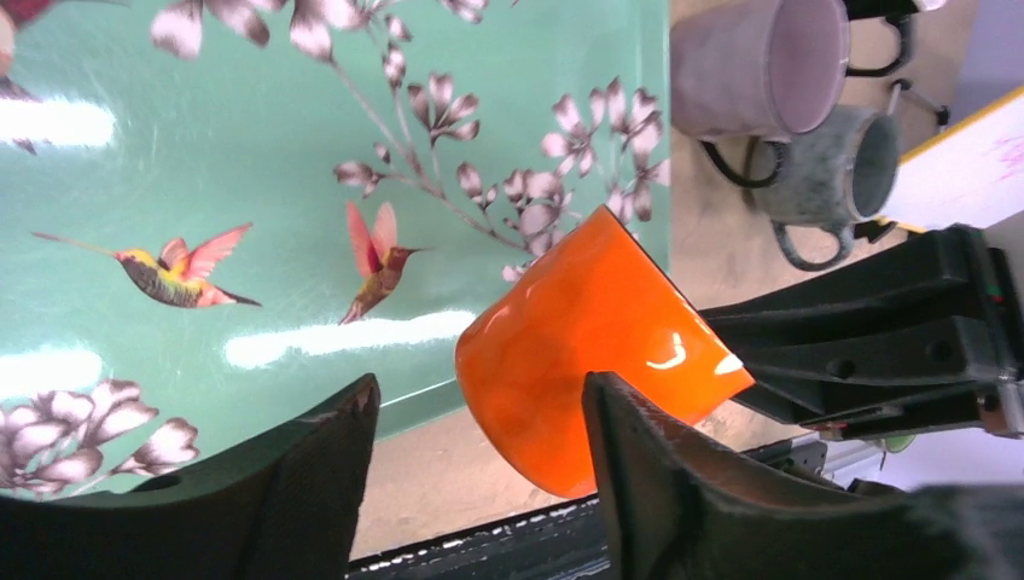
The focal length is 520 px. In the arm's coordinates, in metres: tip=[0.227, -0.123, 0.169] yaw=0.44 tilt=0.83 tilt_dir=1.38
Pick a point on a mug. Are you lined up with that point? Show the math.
Mug: pixel (758, 54)
Where the gripper would land, going straight down: (348, 295)
Offset right in the picture ≈ 0.214 m
Offset up in the picture ≈ 0.133 m
Picture right, in the arm's axes = (cos(yaw), sin(yaw)) = (cos(0.44), sin(0.44)) = (0.905, 0.426)
Picture up, in the arm's axes = (-sin(yaw), cos(yaw)) = (-0.426, 0.905)
Move = offset right × picture right + offset up × picture up = 0.214 × (0.905, 0.426) + 0.133 × (-0.426, 0.905) = (0.137, 0.212) m
Target = tip + move = (0.227, -0.123) + (0.137, 0.212) = (0.364, 0.089) m
Length of the move = √(0.137² + 0.212²) = 0.252 m
Lined up (within 0.02 m)? 0.252 ≥ 0.02, so no
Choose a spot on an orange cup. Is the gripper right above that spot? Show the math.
Orange cup: pixel (595, 313)
Where the gripper would land, going straight down: (348, 295)
Offset right in the picture ≈ 0.044 m
Offset up in the picture ≈ 0.014 m, ignoring height (the point only appears below the landing spot because of the viewpoint)
Picture right, in the arm's axes = (cos(yaw), sin(yaw)) = (cos(0.44), sin(0.44)) = (0.905, 0.426)
Picture up, in the arm's axes = (-sin(yaw), cos(yaw)) = (-0.426, 0.905)
Move = offset right × picture right + offset up × picture up = 0.044 × (0.905, 0.426) + 0.014 × (-0.426, 0.905) = (0.034, 0.031) m
Target = tip + move = (0.227, -0.123) + (0.034, 0.031) = (0.261, -0.092) m
Length of the move = √(0.034² + 0.031²) = 0.046 m
Lined up (within 0.02 m)? 0.046 ≥ 0.02, so no
